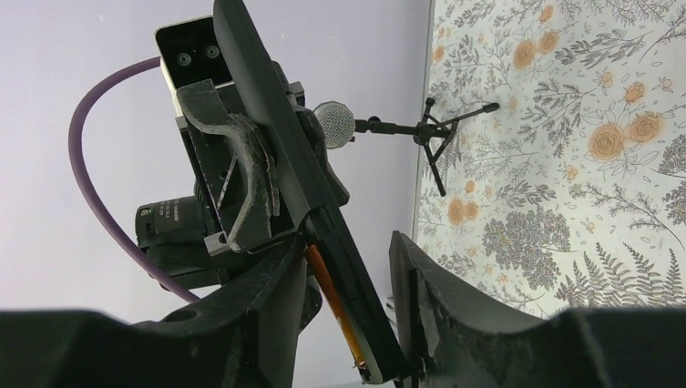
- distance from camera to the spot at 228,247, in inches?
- 8.2 inches
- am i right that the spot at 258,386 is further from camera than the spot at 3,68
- No
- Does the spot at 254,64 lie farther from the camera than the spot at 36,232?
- No
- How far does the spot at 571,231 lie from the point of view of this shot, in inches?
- 17.9 inches
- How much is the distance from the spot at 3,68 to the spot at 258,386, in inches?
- 31.4 inches
